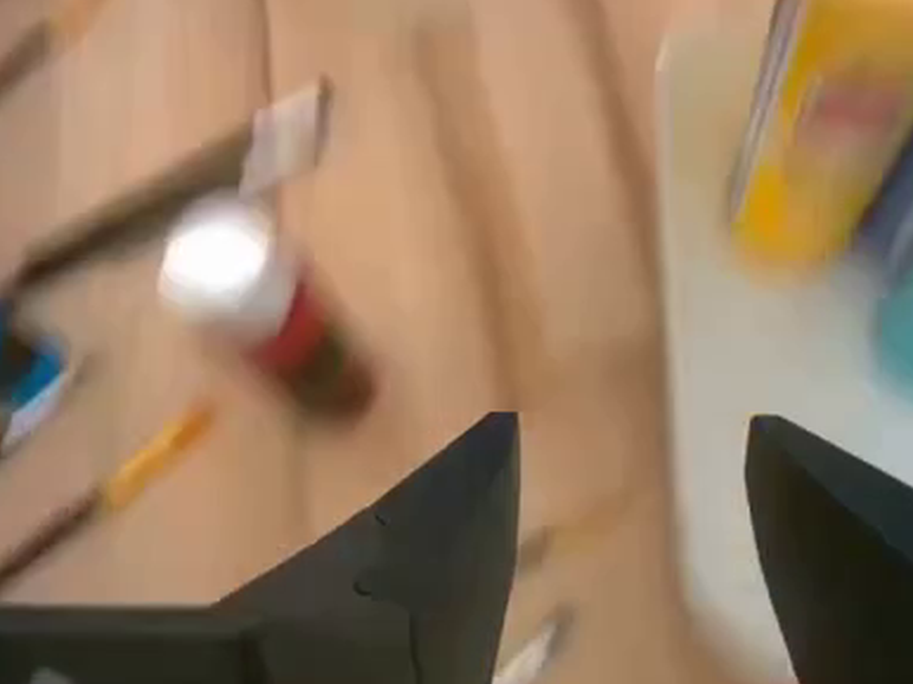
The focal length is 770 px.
> How much more forward travel do the fingers need to be level with the yellow bottle near column 862, row 62 (inches)? Answer in JSON.
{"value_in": 4.3}
> Is the yellow bottle near column 862, row 62 located at the right of the gripper, in this picture? Answer in JSON.
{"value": true}
> In this wrist-cam shot, should you move up or down to point straight at the yellow bottle near column 862, row 62? Answer in JSON.
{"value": "up"}
